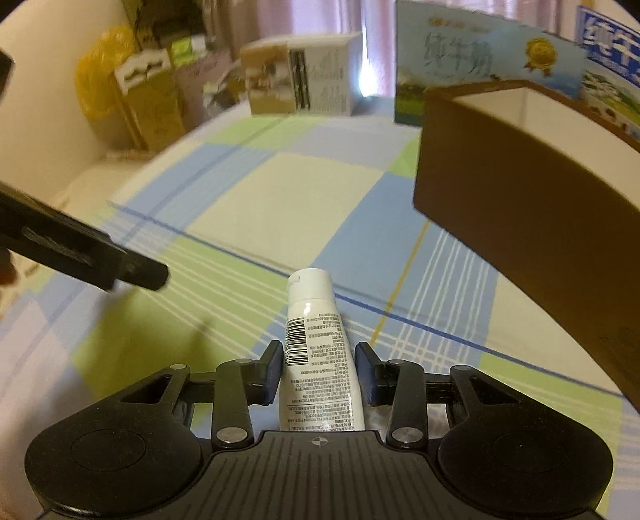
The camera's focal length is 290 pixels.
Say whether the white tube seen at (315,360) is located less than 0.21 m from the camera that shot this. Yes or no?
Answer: Yes.
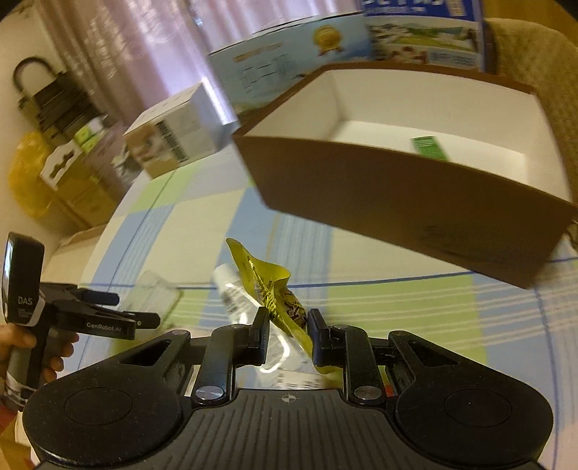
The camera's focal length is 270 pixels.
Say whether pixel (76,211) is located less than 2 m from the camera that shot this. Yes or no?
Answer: Yes.
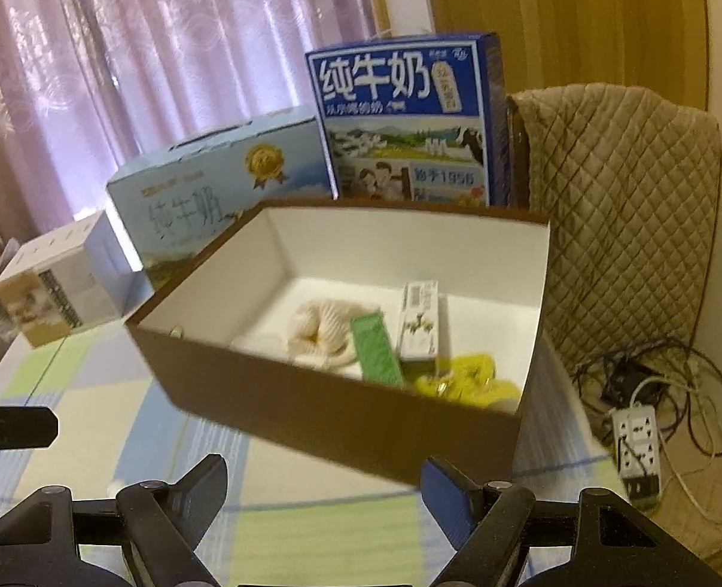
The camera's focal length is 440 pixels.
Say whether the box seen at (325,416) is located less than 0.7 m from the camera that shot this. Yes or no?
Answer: Yes.
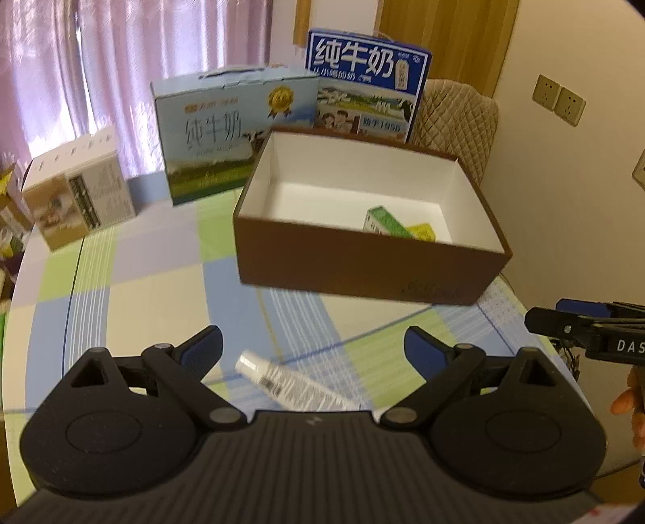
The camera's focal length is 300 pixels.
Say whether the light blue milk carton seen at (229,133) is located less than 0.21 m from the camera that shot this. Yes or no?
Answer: No.
